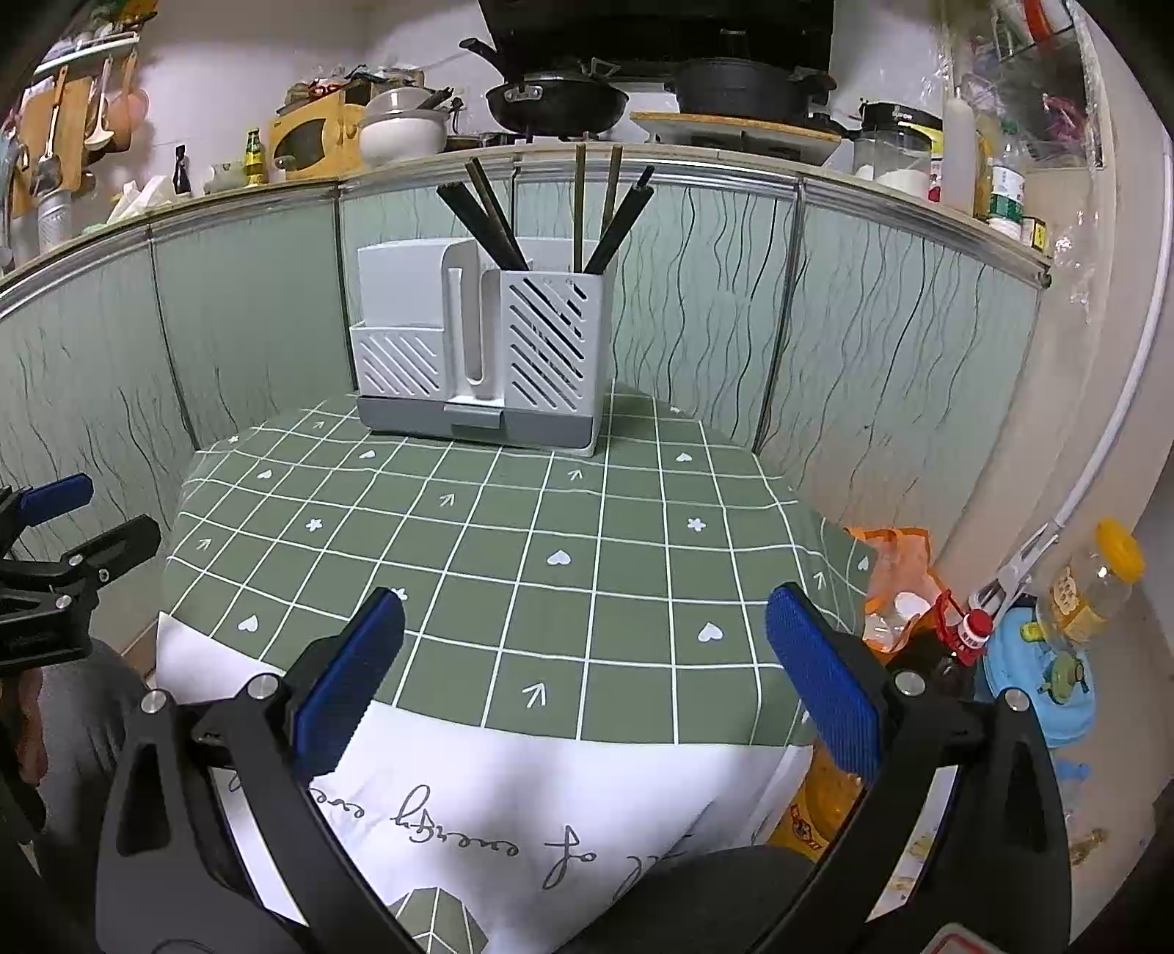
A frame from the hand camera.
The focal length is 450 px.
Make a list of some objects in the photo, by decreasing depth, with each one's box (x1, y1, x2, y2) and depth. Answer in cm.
- black cooking pot: [460, 39, 628, 138]; 70.4 cm
- white bowl: [358, 110, 448, 167]; 64.9 cm
- orange plastic bag: [848, 527, 945, 613]; 57.0 cm
- white utensil holder: [351, 238, 613, 454]; 37.1 cm
- black chopstick: [466, 157, 526, 270]; 28.4 cm
- black chopstick: [437, 182, 525, 271]; 27.4 cm
- black chopstick: [584, 186, 655, 275]; 25.5 cm

